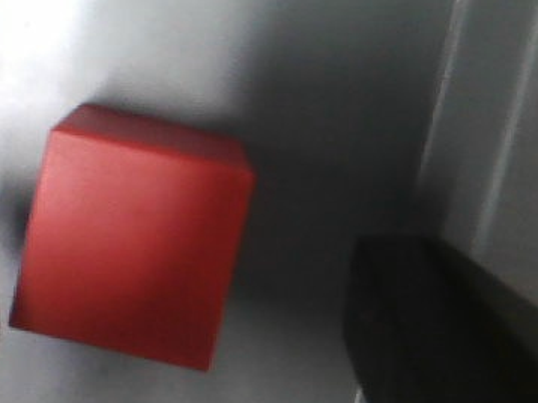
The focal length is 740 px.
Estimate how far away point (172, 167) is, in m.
0.13
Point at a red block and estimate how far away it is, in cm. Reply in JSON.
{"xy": [142, 203], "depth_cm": 12.7}
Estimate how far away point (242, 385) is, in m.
0.17
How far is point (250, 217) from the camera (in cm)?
16.0
